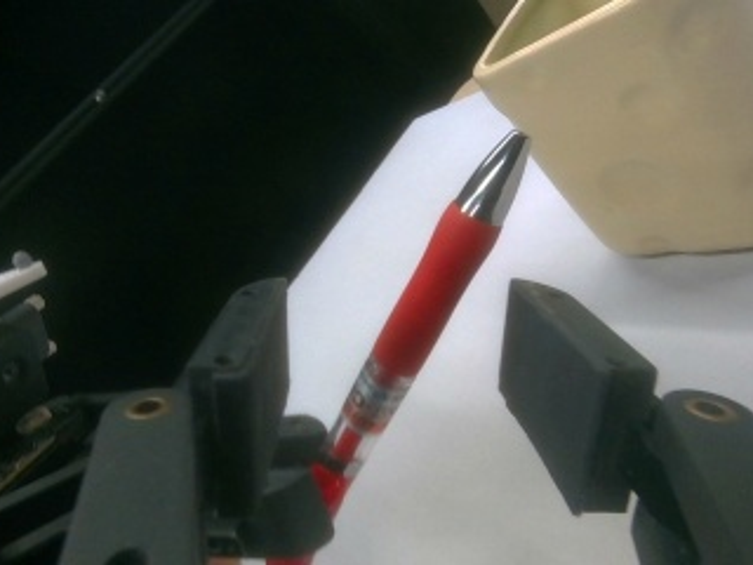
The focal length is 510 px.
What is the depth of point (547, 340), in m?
0.084
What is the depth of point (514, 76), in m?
0.179
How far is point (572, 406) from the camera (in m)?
0.076
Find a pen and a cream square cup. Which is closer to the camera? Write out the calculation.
Pen: pixel (467, 231), depth ≈ 11.2 cm
Cream square cup: pixel (674, 100), depth ≈ 15.4 cm
Depths: 11.2 < 15.4
Answer: pen
